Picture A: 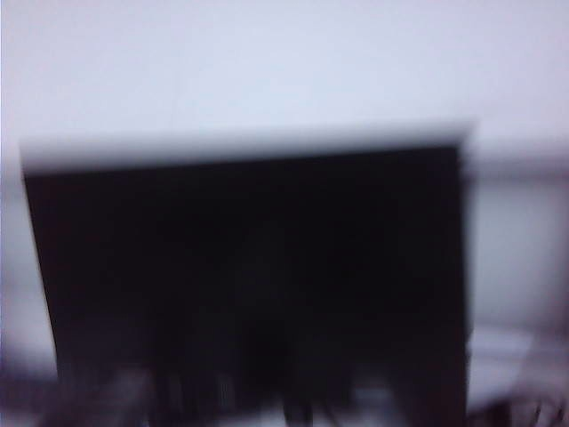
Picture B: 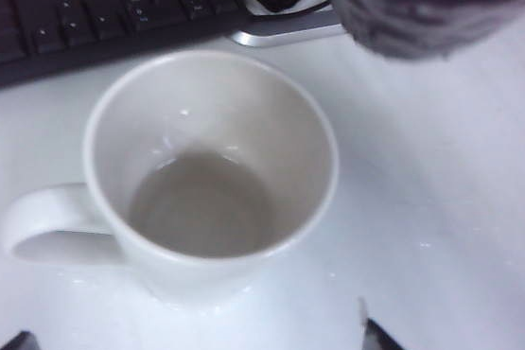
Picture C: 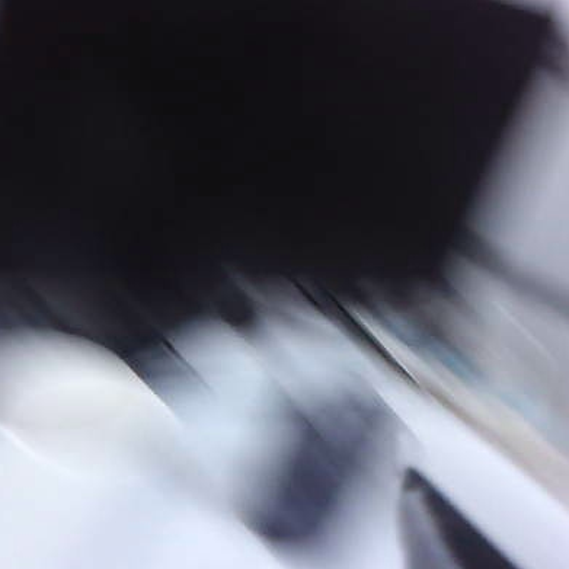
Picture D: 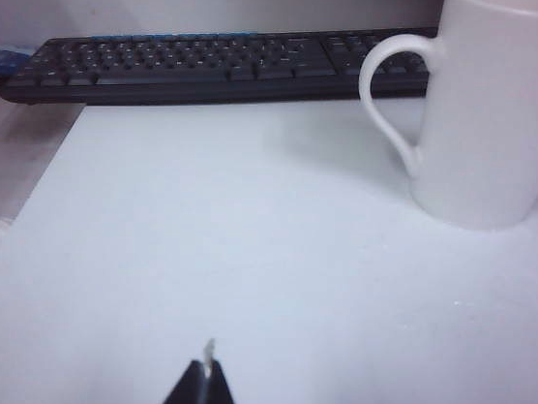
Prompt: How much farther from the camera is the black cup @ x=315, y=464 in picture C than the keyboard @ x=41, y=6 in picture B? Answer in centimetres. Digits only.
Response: 15.0

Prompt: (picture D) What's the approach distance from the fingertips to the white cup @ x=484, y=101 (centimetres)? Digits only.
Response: 15.0

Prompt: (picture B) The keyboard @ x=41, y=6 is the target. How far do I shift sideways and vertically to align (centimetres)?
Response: 12.4 left, 3.4 up

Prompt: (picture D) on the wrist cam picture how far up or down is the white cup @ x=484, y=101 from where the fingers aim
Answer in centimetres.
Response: 1.6 up

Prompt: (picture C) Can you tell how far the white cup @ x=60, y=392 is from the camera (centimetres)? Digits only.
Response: 35.1

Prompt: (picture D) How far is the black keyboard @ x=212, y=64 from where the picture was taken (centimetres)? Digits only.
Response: 40.4

